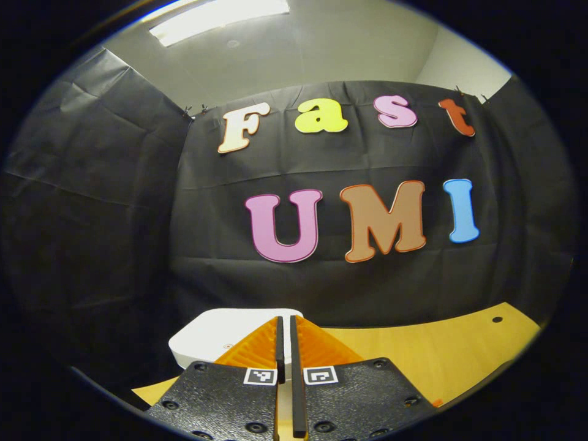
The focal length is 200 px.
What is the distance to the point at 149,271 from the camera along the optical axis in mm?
637

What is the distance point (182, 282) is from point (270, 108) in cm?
106.0

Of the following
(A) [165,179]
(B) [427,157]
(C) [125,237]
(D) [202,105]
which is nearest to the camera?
(C) [125,237]

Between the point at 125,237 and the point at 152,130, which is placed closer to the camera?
the point at 125,237

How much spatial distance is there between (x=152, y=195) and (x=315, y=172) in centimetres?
71.0

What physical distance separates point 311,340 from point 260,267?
67.3 cm

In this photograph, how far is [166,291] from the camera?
72.1cm

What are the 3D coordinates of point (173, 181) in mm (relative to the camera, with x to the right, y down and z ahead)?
(-604, -224, 821)

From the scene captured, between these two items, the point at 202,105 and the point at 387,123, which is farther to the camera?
the point at 202,105

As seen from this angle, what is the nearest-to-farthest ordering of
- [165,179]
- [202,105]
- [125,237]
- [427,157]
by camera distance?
[125,237] → [427,157] → [165,179] → [202,105]

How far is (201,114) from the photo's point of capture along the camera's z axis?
3.008ft

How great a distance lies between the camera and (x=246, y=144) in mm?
811

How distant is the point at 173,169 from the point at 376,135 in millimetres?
962

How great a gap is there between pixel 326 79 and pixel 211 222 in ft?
3.61

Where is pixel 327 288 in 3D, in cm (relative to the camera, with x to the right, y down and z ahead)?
(13.1, 29.3, 68.7)

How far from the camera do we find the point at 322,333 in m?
0.12

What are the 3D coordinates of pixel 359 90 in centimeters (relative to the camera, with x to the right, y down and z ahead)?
(31.5, -69.0, 68.3)

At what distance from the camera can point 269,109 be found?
0.81 m

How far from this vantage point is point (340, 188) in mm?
695

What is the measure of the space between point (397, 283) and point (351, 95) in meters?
0.94

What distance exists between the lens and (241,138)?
0.82 meters

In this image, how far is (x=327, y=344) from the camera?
98 millimetres

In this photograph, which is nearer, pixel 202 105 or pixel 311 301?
pixel 311 301
